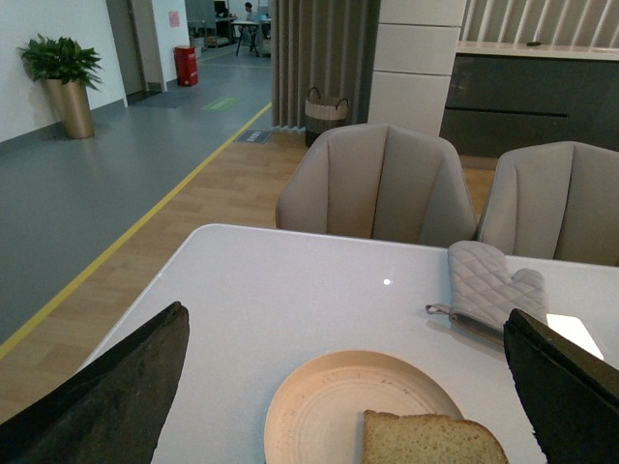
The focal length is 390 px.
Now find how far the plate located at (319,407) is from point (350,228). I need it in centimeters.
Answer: 53.5 centimeters.
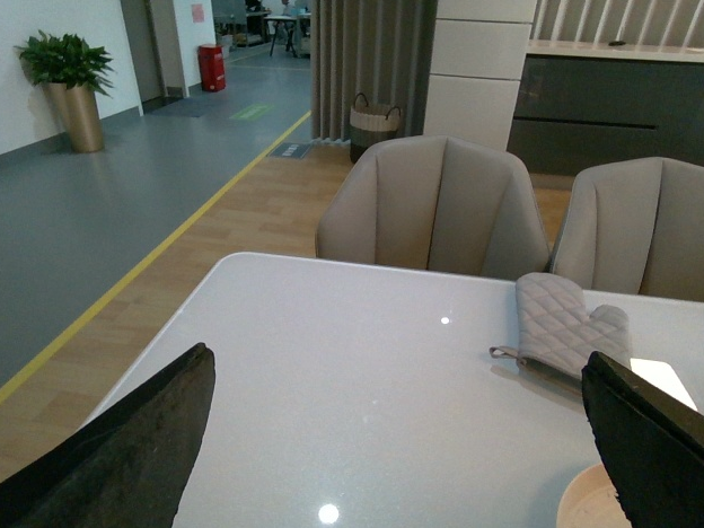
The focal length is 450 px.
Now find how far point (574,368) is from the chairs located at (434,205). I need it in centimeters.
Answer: 44.0 centimeters.
